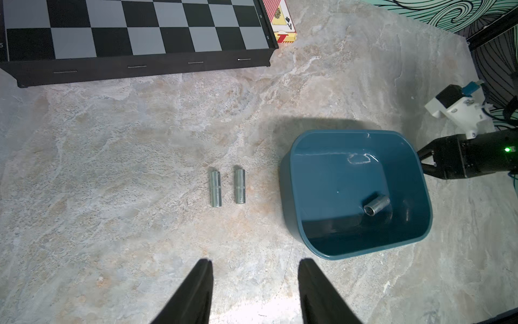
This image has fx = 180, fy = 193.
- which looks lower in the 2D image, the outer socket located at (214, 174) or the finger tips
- The finger tips are lower in the 2D image.
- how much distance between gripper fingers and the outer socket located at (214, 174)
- The straight-line distance between the gripper tips and the outer socket located at (214, 174) is 18.0 cm.
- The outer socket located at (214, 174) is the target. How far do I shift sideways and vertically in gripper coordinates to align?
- To line the gripper up with the outer socket located at (214, 174) in its own frame, it should move 5.9 cm left and 4.2 cm down.
